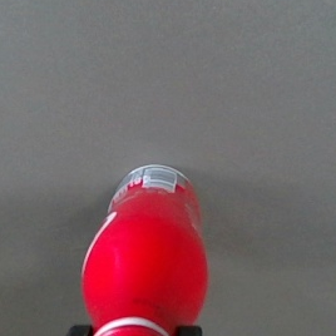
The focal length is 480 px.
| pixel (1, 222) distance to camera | 30 cm |
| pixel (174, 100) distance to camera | 29 cm |
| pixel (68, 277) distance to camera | 31 cm |
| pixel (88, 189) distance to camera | 30 cm |
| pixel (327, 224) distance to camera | 30 cm |
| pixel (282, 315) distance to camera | 31 cm |
